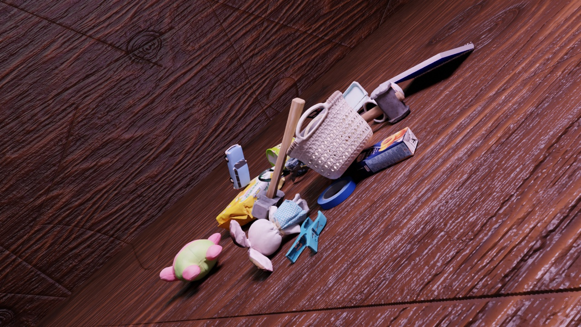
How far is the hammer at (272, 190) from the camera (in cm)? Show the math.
Edges: (304, 100), (260, 219)
True span across the line of sight ≈ 32.2 cm
Span in pixels = √((304 - 260)² + (219 - 100)²) = 127 px
Focal length ≈ 420 px
Depth = focal length × true span / span in pixels = 420 × 32.2 / 127 = 106.5 cm
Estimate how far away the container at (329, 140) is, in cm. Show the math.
Edges: (341, 92), (288, 156)
True span across the line of sight ≈ 19.2 cm
Span in pixels = √((341 - 288)² + (156 - 92)²) = 83 px
Depth = focal length × true span / span in pixels = 420 × 19.2 / 83 = 97.2 cm
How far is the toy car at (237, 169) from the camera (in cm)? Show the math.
Edges: (231, 145), (243, 187)
True span across the line of sight ≈ 13.8 cm
Span in pixels = √((243 - 231)² + (187 - 145)²) = 44 px
Depth = focal length × true span / span in pixels = 420 × 13.8 / 44 = 131.7 cm
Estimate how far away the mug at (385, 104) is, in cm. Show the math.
Edges: (363, 107), (409, 107)
True span across the line of sight ≈ 12.8 cm
Span in pixels = 409 - 363 = 46 px
Depth = focal length × true span / span in pixels = 420 × 12.8 / 46 = 116.9 cm
